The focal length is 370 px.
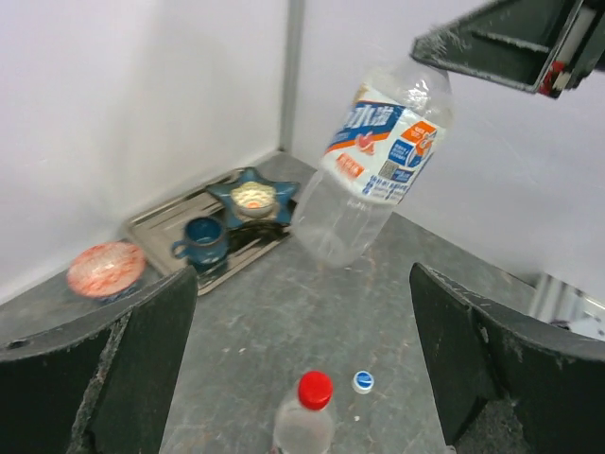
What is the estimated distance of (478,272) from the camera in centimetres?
77.9

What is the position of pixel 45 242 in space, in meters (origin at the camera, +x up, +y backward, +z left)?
(-0.025, -0.647, 0.464)

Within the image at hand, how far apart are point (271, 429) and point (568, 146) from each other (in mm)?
683

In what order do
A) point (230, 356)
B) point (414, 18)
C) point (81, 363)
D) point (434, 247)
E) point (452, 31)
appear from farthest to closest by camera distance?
point (434, 247)
point (414, 18)
point (230, 356)
point (452, 31)
point (81, 363)

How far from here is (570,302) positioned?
2.436 feet

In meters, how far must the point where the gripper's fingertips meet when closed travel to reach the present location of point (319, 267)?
0.597

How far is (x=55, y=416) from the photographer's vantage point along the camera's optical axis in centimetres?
6.5

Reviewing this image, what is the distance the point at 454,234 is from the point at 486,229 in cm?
6.8

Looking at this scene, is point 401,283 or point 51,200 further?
point 401,283

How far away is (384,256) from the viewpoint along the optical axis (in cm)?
78.4

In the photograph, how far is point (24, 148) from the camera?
0.552 m

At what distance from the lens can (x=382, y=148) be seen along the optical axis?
26.3 centimetres

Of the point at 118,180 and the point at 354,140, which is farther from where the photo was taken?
the point at 118,180

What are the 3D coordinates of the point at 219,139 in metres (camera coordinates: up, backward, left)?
(0.210, -0.873, 0.209)

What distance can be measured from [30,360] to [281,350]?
0.567 meters

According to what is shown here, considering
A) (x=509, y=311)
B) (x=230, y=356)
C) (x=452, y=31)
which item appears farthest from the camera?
(x=230, y=356)

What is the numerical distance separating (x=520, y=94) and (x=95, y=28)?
2.343 feet

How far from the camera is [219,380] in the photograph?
21.85 inches

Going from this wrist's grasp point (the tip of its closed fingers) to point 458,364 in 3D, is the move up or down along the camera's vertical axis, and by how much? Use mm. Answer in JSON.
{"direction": "down", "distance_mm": 20}

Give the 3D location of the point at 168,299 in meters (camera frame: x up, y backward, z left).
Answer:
(-0.023, -0.118, 0.045)

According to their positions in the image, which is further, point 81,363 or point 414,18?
point 414,18

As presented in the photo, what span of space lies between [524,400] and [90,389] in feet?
0.291

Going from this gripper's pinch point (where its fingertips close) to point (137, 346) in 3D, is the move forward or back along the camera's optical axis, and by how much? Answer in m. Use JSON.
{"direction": "back", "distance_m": 0.052}

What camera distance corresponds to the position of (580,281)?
2.489 ft

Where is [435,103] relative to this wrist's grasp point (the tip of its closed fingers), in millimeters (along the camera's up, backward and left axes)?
(104, -104, -89)

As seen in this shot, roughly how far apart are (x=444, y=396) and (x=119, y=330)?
0.096m

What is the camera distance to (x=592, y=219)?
688 mm
